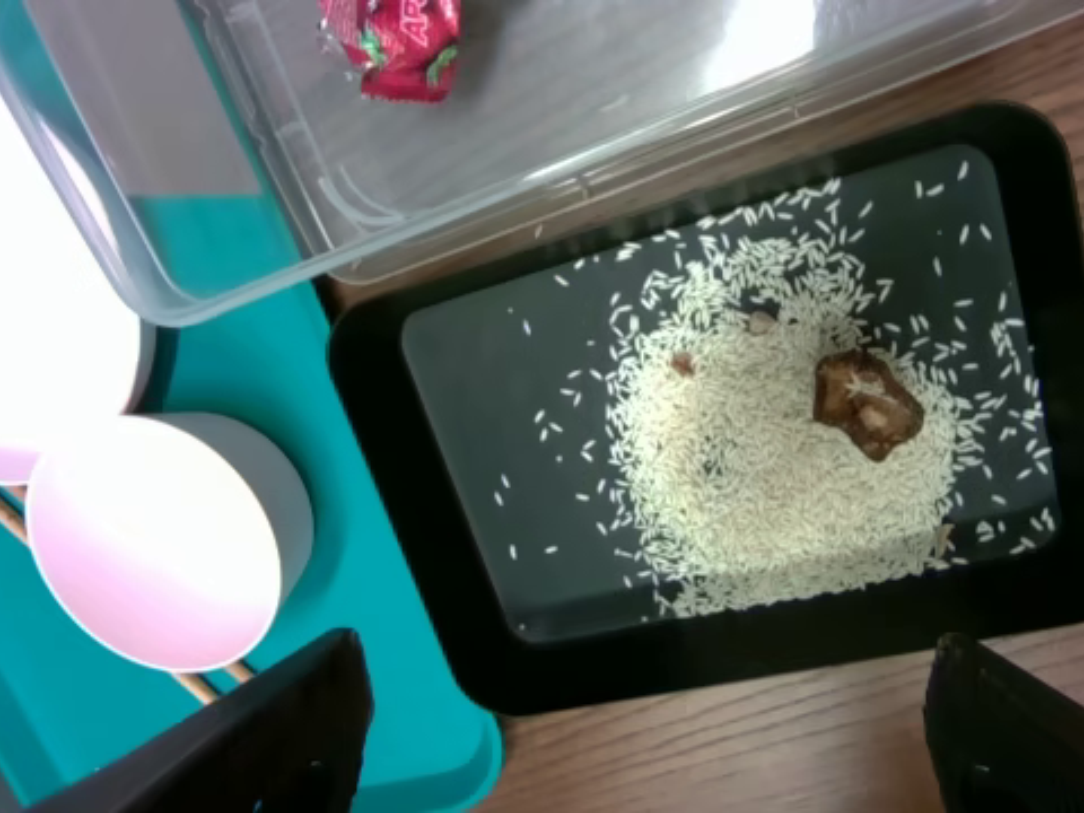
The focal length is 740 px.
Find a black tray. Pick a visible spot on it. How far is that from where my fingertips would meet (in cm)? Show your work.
Where the fingertips would meet: pixel (642, 673), depth ≈ 9.5 cm
Black tray: pixel (552, 647), depth ≈ 34.7 cm
Ahead = object depth - fingertip depth = 34.7 - 9.5 = 25.2 cm
Right of the fingertips ≈ -4.3 cm
Down from the fingertips ≈ 8.0 cm
Straight-line distance = sqrt(ahead^2 + right^2 + down^2) = sqrt(25.2^2 + (-4.3)^2 + 8.0^2) = 26.8 cm
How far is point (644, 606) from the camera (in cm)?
33.6
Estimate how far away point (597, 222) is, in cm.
29.2
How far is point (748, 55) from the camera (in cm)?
26.8
